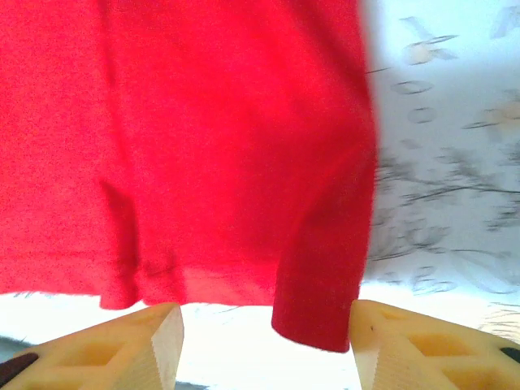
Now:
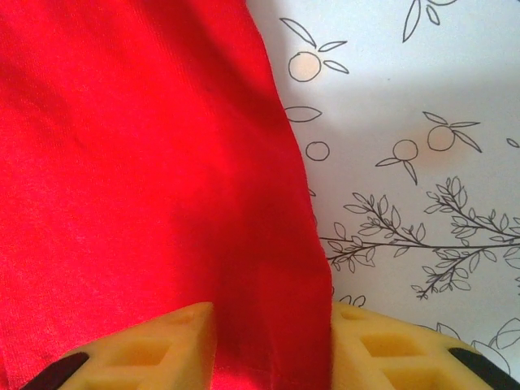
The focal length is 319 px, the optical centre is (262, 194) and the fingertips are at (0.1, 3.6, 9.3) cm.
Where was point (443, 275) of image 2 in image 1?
[514, 213]
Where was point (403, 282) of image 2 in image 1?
[480, 217]
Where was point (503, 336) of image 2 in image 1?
out of view
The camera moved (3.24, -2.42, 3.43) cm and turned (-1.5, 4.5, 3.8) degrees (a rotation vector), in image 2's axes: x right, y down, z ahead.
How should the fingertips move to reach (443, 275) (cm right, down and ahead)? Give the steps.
In image 1: (514, 213)
Lens distortion: small
Without the rotation = (514, 213) rotated by (1.5, -4.5, -3.8) degrees = (476, 189)
Disparity in y = 189 - 275 = -86 px
Pixels from centre = 189 - 194 = -5 px
Depth = (focal length * move down - pixels from centre * move ahead) / disparity = (319 * (-2.42) - (-5) * 3.43) / (-86) = (-771.98 - (-17.15)) / (-86) = -754.83 / (-86) = 8.8 cm
Right of the camera = (x - centre x) * depth / focal length = (443 - 262) * 8.8 / 319 = 5.0 cm
Down from the camera = (y - centre y) * depth / focal length = (275 - 194) * 8.8 / 319 = 2.2 cm
From the fingertips = (right, down, depth) - fingertips = (5.0, 2.2, 8.8) - (0.1, 3.6, 9.3) = (4.9, -1.4, -0.5) cm
Would closing now pinch that exact spot? maybe
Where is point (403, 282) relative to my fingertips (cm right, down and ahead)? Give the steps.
In image 1: (480, 217)
Lens distortion: small
Without the rotation = (480, 217) rotated by (1.5, -4.5, -3.8) degrees = (446, 195)
Disparity in y = 195 - 282 = -87 px
Pixels from centre = 195 - 194 = 1 px
Depth = (focal length * move down - pixels from centre * move ahead) / disparity = (319 * (-2.42) - 1 * 3.43) / (-87) = (-771.98 - 3.43) / (-87) = -775.41 / (-87) = 8.9 cm
Right of the camera = (x - centre x) * depth / focal length = (403 - 262) * 8.9 / 319 = 3.9 cm
Down from the camera = (y - centre y) * depth / focal length = (282 - 194) * 8.9 / 319 = 2.5 cm
From the fingertips = (right, down, depth) - fingertips = (3.9, 2.5, 8.9) - (0.1, 3.6, 9.3) = (3.8, -1.1, -0.4) cm
Would closing now pinch that exact spot? maybe
